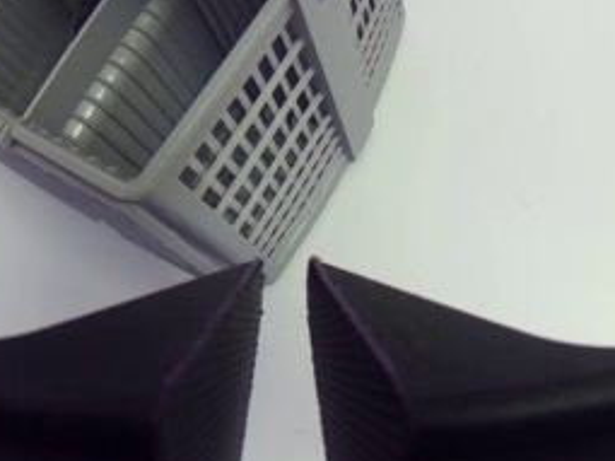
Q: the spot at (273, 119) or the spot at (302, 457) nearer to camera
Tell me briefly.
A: The spot at (273, 119), it seems.
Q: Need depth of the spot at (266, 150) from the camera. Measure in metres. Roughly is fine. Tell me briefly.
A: About 0.16 m from the camera.
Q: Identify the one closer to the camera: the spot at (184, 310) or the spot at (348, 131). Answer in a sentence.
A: The spot at (184, 310) is closer.
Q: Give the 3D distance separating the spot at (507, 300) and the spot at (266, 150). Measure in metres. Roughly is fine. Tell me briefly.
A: 0.11 m or so.
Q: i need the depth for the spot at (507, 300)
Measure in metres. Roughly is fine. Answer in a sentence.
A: It's 0.20 m away.
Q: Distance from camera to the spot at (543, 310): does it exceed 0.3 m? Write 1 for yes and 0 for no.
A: 0
